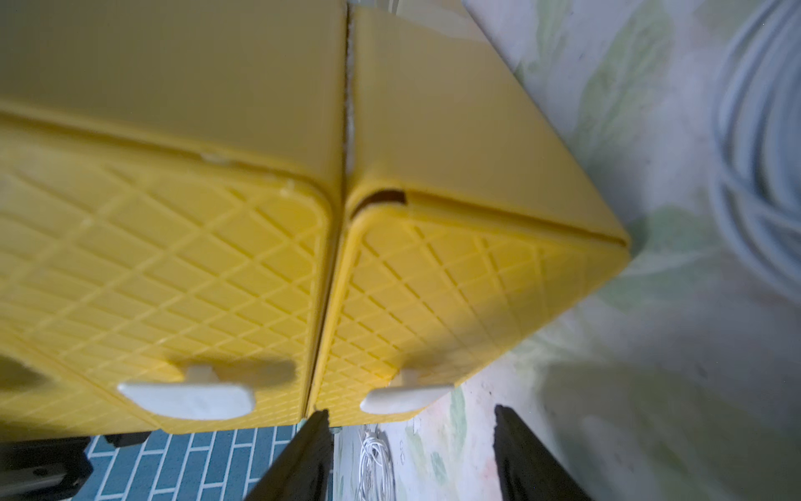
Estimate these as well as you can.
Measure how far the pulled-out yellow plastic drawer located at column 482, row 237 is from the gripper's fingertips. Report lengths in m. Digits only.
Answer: 0.069
